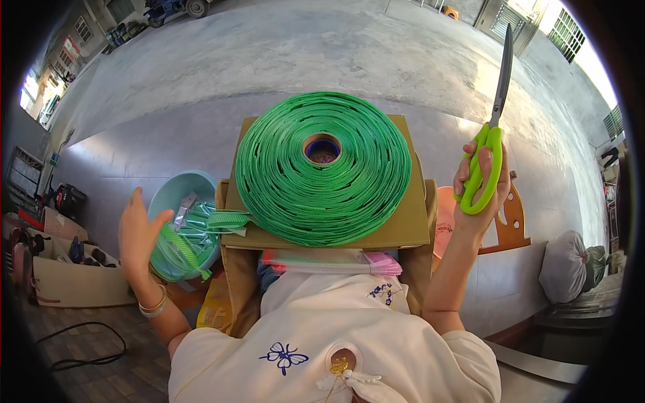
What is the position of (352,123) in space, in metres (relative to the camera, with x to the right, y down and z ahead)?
(0.079, -0.177, 0.433)

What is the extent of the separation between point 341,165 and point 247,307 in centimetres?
35.7

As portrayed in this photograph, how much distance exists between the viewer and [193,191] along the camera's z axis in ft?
2.114

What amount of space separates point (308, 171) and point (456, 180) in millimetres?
266

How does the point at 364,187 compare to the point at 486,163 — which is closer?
the point at 486,163

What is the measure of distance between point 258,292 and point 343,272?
8.05 inches

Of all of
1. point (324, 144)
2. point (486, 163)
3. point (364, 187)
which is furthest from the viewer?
point (324, 144)

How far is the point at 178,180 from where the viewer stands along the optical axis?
0.594 meters

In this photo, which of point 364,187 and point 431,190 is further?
point 431,190

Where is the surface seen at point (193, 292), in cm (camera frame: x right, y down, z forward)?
(-35.5, 25.8, 47.5)

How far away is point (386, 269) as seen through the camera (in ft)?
1.220

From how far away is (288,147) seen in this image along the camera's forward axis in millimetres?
414

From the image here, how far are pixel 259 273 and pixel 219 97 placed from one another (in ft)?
4.215

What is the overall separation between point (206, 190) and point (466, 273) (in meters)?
0.768

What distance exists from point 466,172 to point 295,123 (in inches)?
14.07

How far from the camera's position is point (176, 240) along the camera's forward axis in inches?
13.33

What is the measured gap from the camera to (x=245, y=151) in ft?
1.358

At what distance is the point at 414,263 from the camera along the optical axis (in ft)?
1.448

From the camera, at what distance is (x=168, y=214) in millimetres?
257

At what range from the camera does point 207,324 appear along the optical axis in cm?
53.3

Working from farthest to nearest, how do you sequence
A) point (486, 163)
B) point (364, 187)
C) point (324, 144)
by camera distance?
point (324, 144), point (364, 187), point (486, 163)

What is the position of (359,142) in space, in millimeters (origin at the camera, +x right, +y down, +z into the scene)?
(89, -126, 415)
